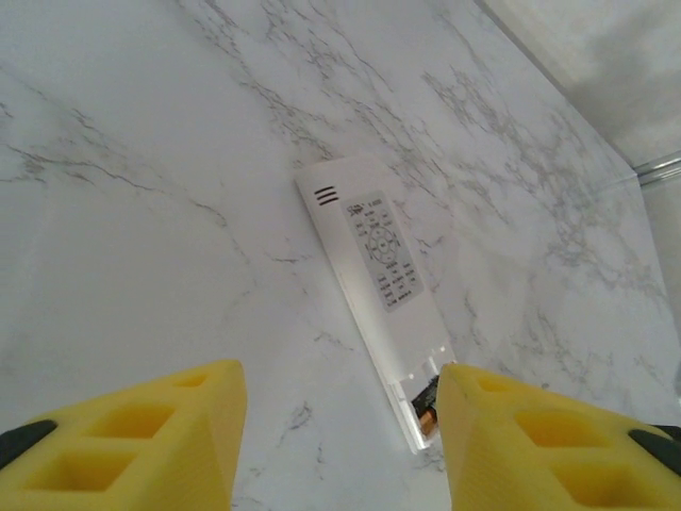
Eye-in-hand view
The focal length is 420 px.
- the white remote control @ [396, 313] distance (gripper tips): 12 centimeters
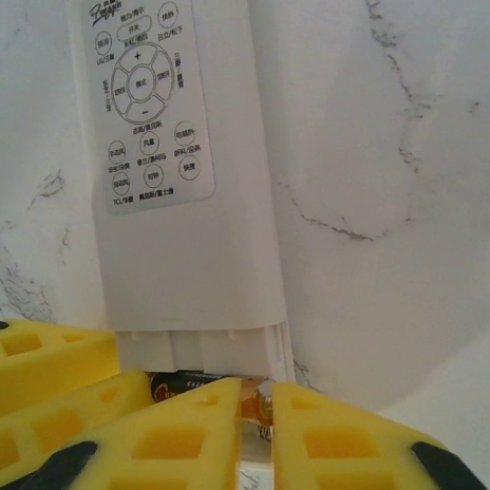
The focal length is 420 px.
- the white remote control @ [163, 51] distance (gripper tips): 9 centimeters
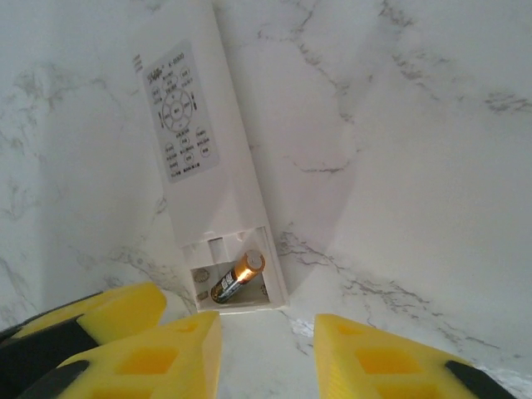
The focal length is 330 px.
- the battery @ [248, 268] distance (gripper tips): 5 centimeters
